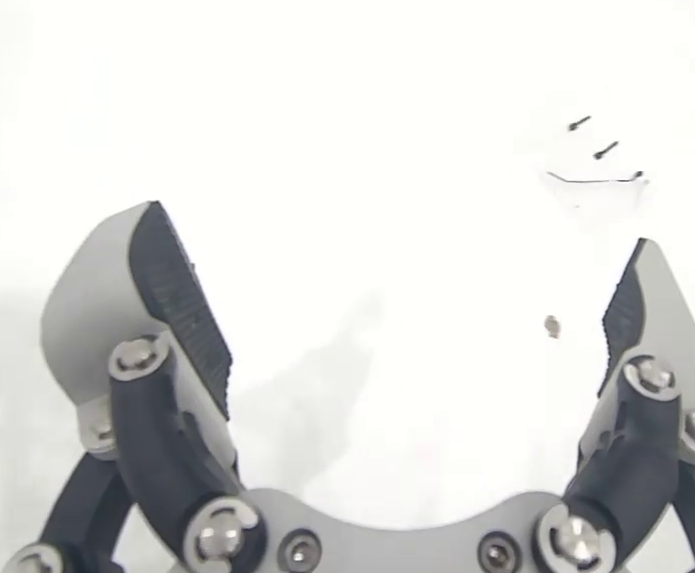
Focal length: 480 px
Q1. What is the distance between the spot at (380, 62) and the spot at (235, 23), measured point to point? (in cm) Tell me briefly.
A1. The real-world distance between the spot at (380, 62) and the spot at (235, 23) is approximately 9.2 centimeters.

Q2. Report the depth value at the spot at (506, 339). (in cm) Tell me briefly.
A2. From the lens, the spot at (506, 339) is about 26.9 centimeters away.

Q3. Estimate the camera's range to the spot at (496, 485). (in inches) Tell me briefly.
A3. The spot at (496, 485) has a depth from the camera of 9.5 inches.

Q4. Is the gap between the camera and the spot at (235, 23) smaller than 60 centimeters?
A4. Yep

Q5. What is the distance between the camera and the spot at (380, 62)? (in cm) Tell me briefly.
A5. The estimated depth of the spot at (380, 62) from the camera is 29.5 centimeters.

